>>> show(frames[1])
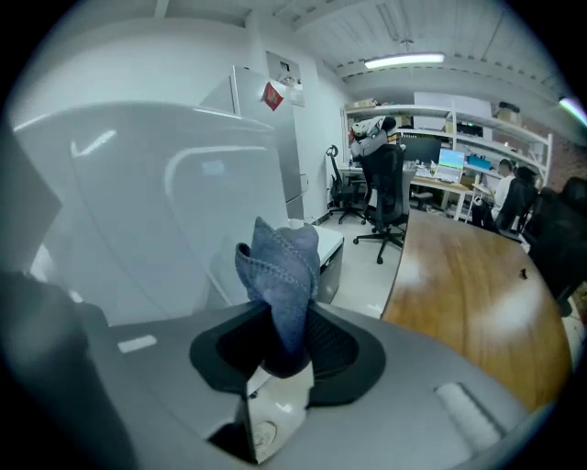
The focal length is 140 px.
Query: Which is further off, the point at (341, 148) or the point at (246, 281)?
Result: point at (341, 148)
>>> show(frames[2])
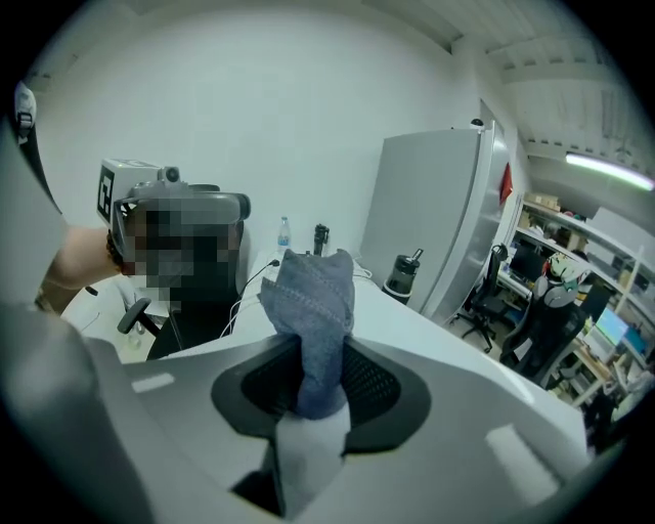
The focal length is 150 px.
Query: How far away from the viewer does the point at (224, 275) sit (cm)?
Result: 78.1
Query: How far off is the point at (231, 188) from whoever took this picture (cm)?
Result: 72.2
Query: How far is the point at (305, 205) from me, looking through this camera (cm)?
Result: 85.6
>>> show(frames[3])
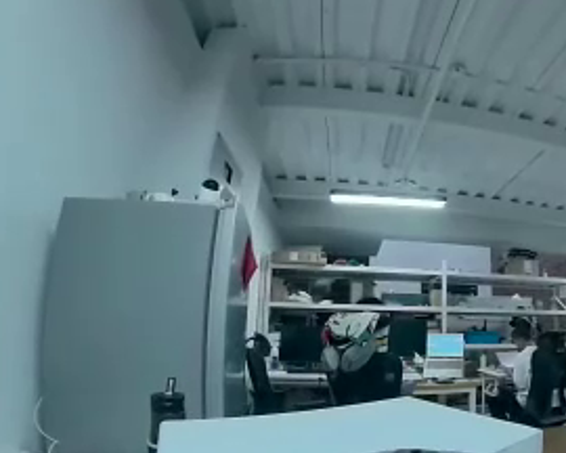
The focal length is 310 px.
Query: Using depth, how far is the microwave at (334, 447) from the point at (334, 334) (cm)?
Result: 128.8
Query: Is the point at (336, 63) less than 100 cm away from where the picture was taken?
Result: no
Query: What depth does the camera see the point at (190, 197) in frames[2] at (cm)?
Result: 9.3
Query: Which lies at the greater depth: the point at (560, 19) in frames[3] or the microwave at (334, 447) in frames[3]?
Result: point at (560, 19) in frames[3]
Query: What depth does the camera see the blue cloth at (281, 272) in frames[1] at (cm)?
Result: 9.3
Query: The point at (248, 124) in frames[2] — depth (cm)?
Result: 59.2
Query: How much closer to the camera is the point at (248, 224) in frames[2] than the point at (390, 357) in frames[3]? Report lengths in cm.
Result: 64.3
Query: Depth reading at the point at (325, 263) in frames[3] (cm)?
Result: 343.7
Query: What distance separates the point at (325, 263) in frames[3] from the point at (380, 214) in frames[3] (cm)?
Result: 106.8
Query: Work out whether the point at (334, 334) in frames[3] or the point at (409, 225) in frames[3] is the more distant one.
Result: point at (409, 225) in frames[3]
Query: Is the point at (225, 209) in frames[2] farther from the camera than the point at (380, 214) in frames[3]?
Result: no
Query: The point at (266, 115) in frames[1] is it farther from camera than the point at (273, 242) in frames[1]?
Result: yes
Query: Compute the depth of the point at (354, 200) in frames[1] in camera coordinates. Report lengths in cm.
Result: 188.5
